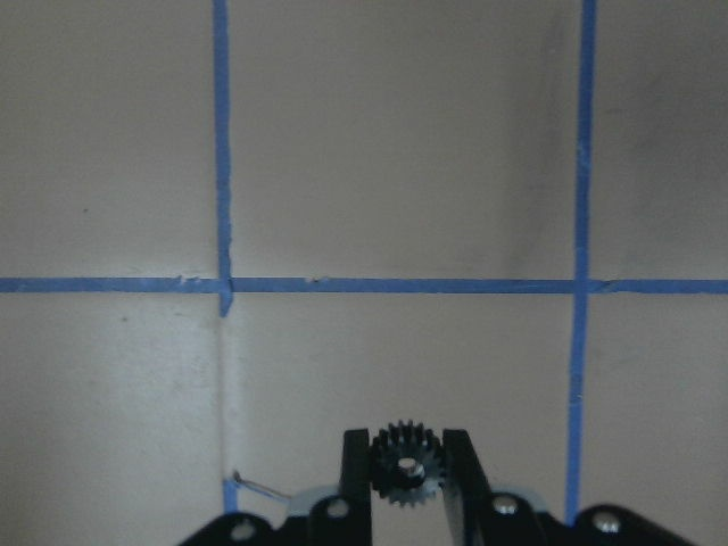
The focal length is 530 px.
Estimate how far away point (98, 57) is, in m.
0.347
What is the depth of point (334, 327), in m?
0.369
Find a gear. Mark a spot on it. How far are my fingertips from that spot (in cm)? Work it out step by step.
Where the fingertips would meet: at (405, 463), depth ≈ 16.0 cm
Gear: at (407, 454), depth ≈ 14.2 cm
Ahead = object depth - fingertip depth = 14.2 - 16.0 = -1.8 cm
Right of the fingertips ≈ -0.1 cm
Down from the fingertips ≈ -0.9 cm
Distance = √(ahead² + right² + down²) = √((-1.8)² + (-0.1)² + (-0.9)²) = 2.0 cm
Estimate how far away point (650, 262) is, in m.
0.368
